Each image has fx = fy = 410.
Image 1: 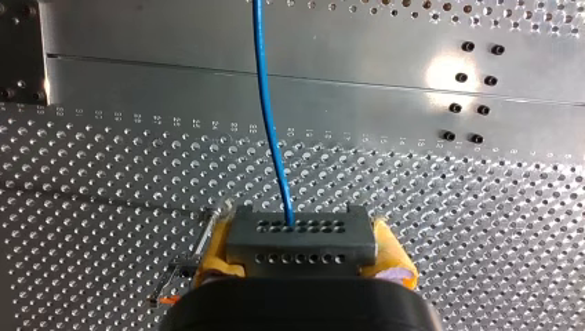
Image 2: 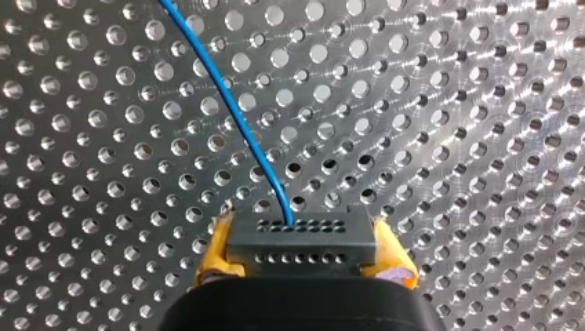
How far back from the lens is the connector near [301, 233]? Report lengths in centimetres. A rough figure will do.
12 cm

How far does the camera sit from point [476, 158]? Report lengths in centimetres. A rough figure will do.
23 cm

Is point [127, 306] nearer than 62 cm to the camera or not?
yes

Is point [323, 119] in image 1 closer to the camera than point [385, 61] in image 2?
no

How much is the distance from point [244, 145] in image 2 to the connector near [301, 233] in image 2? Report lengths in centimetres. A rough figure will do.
12 cm

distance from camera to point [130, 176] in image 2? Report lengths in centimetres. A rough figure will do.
23 cm

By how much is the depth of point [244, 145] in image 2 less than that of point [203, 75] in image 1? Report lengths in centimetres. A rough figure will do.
19 cm

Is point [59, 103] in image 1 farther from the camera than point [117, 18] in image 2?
yes

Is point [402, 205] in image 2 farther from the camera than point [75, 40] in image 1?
no

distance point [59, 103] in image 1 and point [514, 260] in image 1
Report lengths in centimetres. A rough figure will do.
53 cm

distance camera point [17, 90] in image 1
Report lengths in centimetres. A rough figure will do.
42 cm

